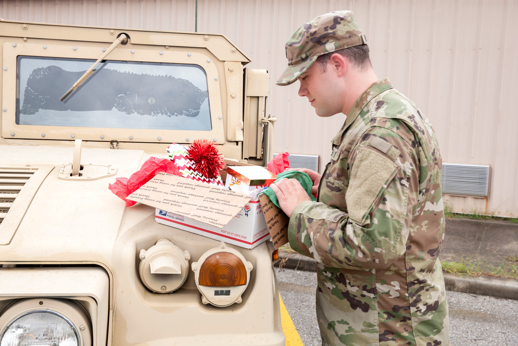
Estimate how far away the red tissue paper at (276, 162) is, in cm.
180.8
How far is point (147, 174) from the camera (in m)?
1.562
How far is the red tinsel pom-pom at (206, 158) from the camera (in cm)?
161.5
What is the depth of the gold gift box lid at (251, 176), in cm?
156.1
